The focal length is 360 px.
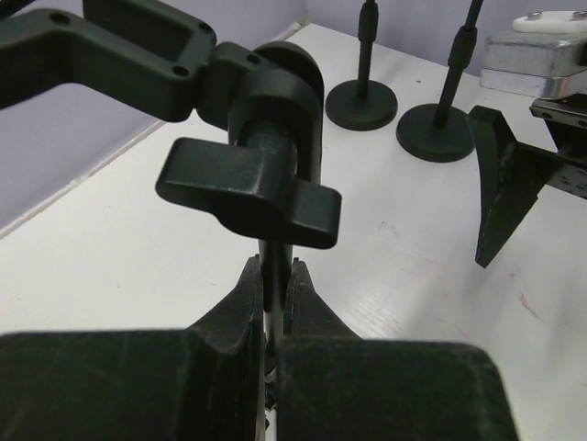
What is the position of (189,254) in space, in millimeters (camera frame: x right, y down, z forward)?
(-125, 35, 422)

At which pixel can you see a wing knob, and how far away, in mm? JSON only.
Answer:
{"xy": [249, 195], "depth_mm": 84}

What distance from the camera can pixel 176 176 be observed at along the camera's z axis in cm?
8.5

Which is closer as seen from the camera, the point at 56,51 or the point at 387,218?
the point at 56,51

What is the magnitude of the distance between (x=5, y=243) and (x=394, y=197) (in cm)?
49.5

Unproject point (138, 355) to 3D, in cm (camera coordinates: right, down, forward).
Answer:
(-1.4, 1.2, 3.3)

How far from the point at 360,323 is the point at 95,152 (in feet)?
1.458

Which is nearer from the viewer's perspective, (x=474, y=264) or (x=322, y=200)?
(x=322, y=200)

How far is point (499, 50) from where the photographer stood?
163mm

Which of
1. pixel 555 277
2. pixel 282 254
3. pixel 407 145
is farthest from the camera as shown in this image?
pixel 407 145

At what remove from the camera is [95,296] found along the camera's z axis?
398 mm

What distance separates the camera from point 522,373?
324 mm

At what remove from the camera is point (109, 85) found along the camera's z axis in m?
0.108

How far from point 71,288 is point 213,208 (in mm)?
403

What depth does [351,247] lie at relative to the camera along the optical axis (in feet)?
1.354

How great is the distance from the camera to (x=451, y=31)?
0.597 metres

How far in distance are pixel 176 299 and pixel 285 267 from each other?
1.004 feet

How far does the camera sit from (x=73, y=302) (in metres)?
0.396
